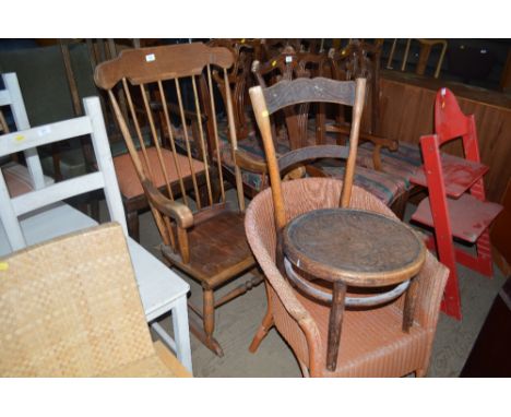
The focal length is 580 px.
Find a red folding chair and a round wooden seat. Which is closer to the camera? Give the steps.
Red folding chair: at (455, 198), depth ≈ 233.7 cm
Round wooden seat: at (353, 260), depth ≈ 160.7 cm
Comparison: 160.7 < 233.7
Answer: round wooden seat
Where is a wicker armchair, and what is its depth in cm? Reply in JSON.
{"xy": [359, 326], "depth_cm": 181.2}
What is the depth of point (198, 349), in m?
2.240
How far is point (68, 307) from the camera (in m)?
1.432
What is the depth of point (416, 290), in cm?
173.7
